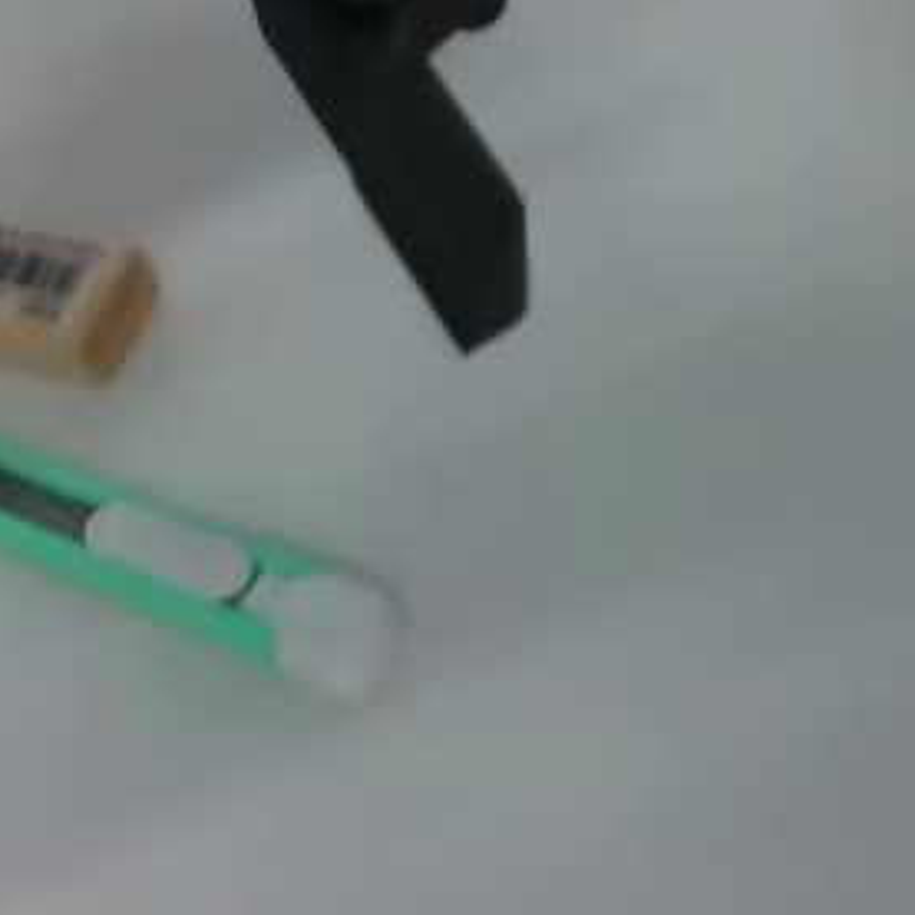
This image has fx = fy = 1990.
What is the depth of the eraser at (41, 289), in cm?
32.9
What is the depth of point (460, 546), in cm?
29.1
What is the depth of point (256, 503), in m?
0.303
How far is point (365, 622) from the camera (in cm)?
27.4
